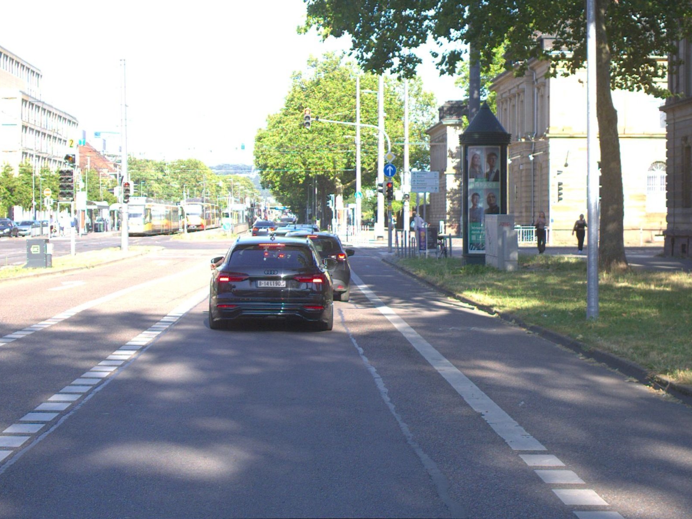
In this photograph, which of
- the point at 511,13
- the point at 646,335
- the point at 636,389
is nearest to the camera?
the point at 636,389

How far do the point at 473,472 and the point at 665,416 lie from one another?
143 inches

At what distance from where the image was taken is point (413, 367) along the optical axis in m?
16.9

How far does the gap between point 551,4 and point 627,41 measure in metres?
4.01

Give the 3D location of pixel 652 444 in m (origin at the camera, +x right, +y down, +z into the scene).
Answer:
(2.29, 1.37, 11.10)

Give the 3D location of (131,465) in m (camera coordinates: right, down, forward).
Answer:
(-1.41, 1.34, 9.73)

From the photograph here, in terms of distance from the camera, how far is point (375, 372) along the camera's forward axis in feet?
53.5

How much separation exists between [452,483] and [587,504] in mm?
909

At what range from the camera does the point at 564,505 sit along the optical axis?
855cm

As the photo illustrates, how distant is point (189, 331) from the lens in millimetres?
22021

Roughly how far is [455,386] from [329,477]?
5.75 m

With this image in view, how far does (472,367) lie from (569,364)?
137 cm

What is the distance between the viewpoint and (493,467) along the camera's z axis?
32.3 feet

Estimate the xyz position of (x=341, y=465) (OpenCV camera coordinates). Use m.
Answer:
(-0.03, 1.37, 9.96)

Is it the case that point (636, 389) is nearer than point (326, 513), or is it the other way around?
point (326, 513)

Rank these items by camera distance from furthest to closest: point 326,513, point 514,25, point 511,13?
1. point 514,25
2. point 511,13
3. point 326,513

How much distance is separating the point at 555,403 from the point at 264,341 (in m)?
7.35

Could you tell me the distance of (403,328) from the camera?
76.4ft

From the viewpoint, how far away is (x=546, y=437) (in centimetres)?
1150

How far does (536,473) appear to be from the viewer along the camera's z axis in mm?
9671

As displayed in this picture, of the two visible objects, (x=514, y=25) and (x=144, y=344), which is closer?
(x=144, y=344)

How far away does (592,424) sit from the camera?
12177mm

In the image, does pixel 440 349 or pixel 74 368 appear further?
pixel 440 349
